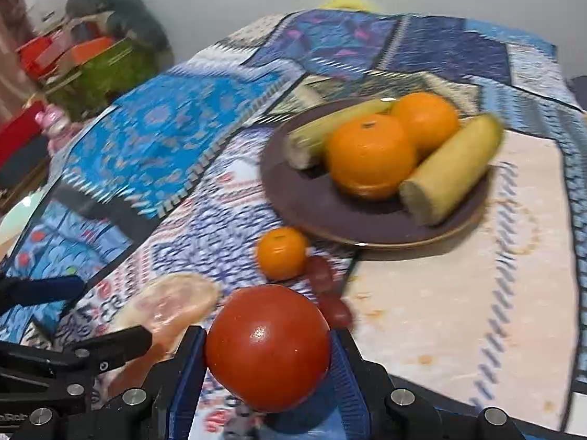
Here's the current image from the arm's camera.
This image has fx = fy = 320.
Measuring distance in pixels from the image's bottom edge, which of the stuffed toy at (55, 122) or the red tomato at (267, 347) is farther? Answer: the stuffed toy
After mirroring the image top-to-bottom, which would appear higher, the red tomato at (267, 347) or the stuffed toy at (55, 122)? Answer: the red tomato
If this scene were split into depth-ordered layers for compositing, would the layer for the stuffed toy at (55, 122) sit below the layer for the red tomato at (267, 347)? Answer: yes
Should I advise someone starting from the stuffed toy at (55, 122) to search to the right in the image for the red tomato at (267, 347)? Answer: yes
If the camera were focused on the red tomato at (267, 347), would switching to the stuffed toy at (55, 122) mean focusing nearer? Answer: no
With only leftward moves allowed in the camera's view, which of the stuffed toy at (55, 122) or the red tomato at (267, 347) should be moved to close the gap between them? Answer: the red tomato
